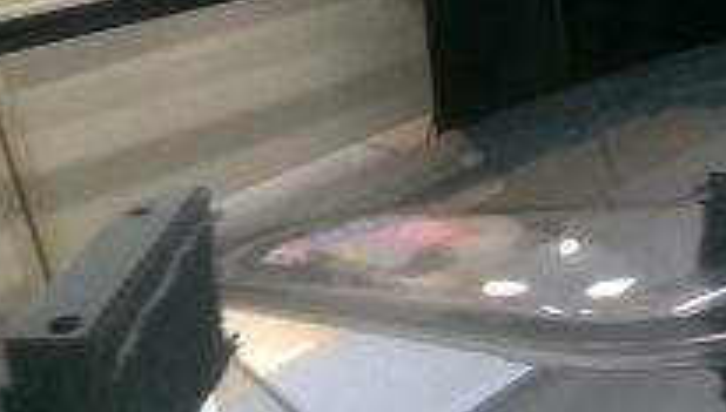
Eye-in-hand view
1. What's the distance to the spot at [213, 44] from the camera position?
1.47 m.
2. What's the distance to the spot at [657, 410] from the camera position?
0.27 m.
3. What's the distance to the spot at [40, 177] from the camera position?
1.34 m.
